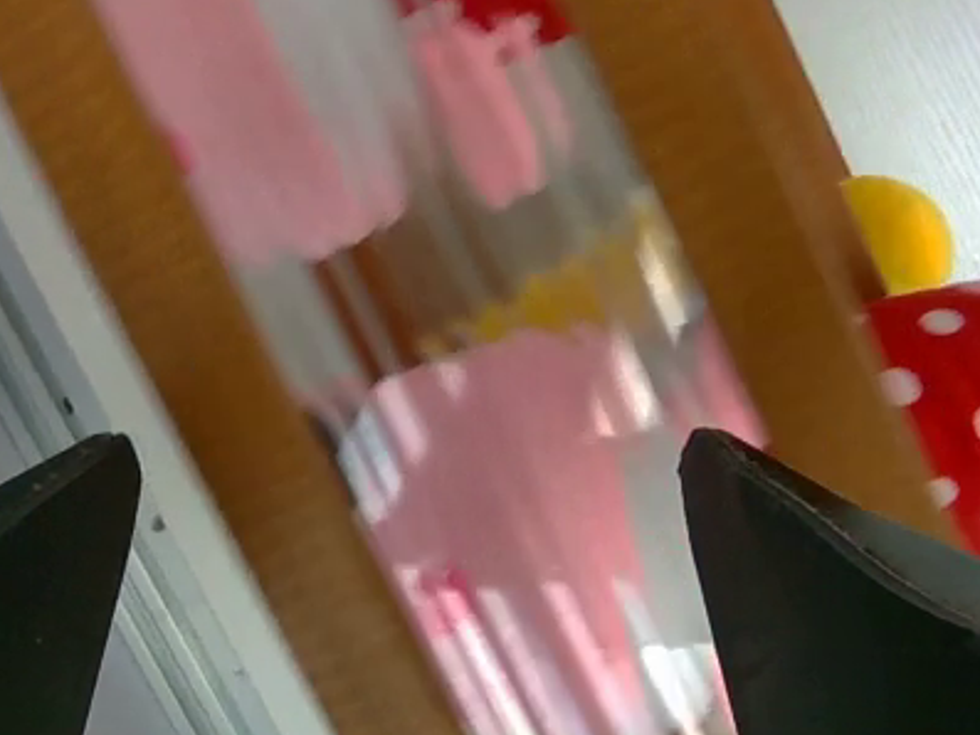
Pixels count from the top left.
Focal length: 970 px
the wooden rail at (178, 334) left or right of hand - Left.
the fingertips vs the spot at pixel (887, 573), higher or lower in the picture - Higher.
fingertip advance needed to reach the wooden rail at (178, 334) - 18 mm.
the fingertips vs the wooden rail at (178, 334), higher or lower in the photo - Lower.
